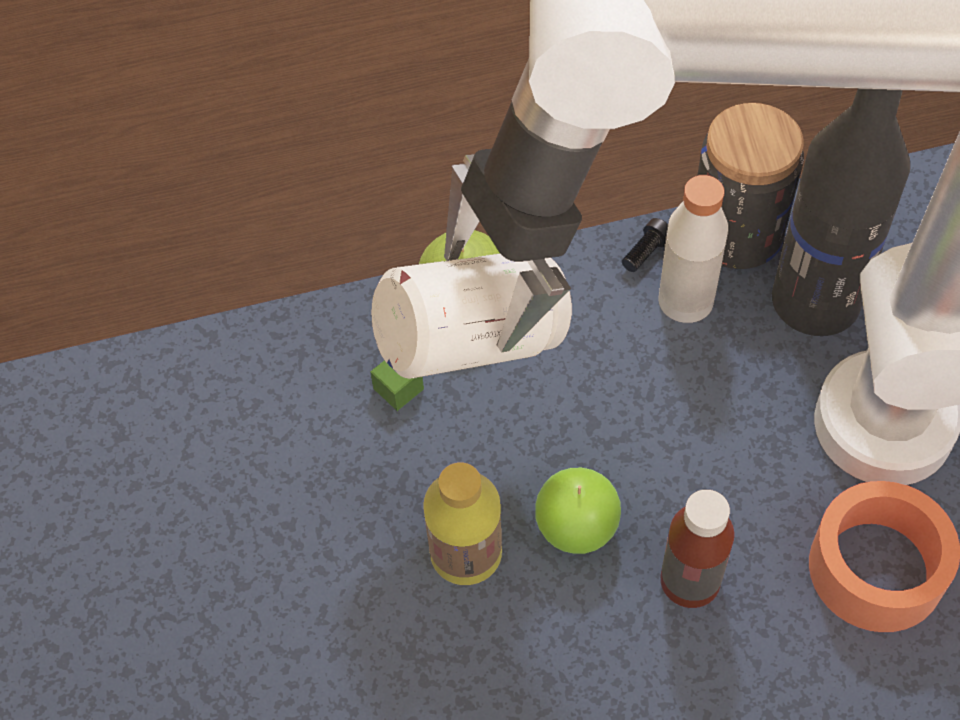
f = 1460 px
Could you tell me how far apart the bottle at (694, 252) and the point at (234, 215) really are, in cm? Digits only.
123.4
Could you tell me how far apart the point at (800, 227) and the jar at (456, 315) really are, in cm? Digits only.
30.7
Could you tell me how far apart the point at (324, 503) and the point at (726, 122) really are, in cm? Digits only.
44.6
